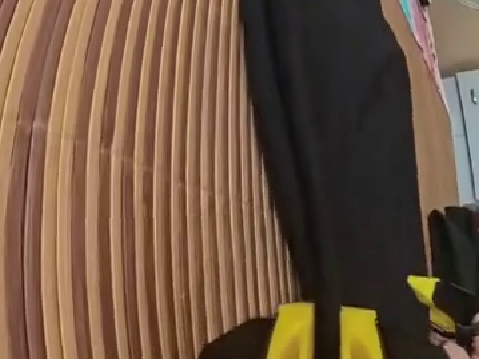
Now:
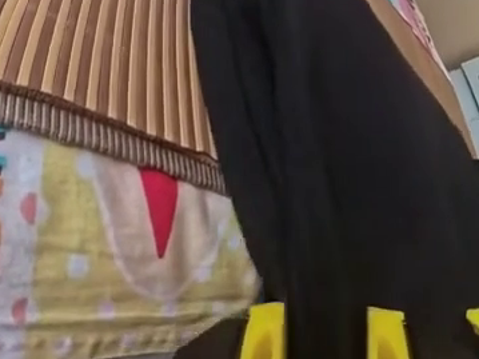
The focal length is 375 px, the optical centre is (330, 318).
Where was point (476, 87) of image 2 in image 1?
[467, 101]
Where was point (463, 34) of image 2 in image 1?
[467, 47]
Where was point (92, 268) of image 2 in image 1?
out of view
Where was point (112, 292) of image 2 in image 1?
out of view
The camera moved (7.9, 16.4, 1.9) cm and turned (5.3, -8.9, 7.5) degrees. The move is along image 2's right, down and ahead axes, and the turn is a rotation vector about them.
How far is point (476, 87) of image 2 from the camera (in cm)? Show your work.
In image 1: (467, 101)
Lens distortion: too large to triangulate
Depth: about 205.7 cm
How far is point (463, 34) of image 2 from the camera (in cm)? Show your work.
In image 1: (467, 47)
Lens distortion: too large to triangulate
Depth: about 184.8 cm
